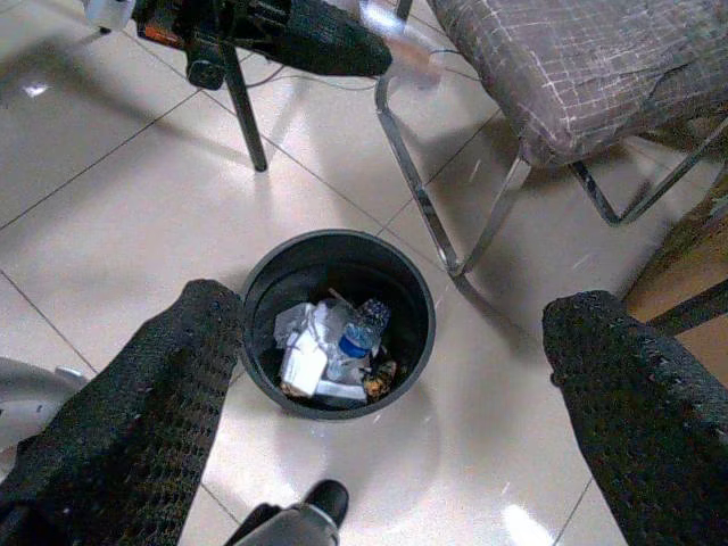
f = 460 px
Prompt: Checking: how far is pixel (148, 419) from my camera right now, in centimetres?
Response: 6.4 cm.

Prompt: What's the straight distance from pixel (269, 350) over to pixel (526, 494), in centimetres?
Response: 44.9 cm.

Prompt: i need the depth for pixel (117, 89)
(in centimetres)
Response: 100.4 cm.

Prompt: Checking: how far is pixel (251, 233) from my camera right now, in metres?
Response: 0.870 m.

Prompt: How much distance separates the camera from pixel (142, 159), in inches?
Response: 36.7 in.

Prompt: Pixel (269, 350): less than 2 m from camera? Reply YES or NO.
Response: YES.

